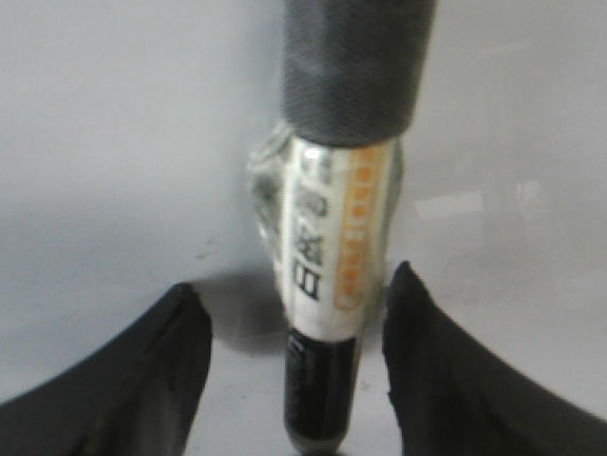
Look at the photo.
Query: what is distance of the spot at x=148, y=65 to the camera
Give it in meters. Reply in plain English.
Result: Seen from the camera, the spot at x=148, y=65 lies at a depth of 0.084m.
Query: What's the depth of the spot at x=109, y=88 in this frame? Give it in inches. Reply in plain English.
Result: The distance from the camera to the spot at x=109, y=88 is 3.4in.
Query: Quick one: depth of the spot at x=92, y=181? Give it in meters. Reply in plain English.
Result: The z-distance from the camera to the spot at x=92, y=181 is 0.096m.
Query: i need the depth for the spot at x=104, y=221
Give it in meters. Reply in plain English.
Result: Along the camera's viewing axis, the spot at x=104, y=221 is 0.102m out.
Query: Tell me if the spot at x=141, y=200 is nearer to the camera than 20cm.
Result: Yes.
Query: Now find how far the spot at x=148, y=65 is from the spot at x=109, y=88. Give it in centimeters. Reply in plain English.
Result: distance from the spot at x=109, y=88 to the spot at x=148, y=65 is roughly 0.8cm
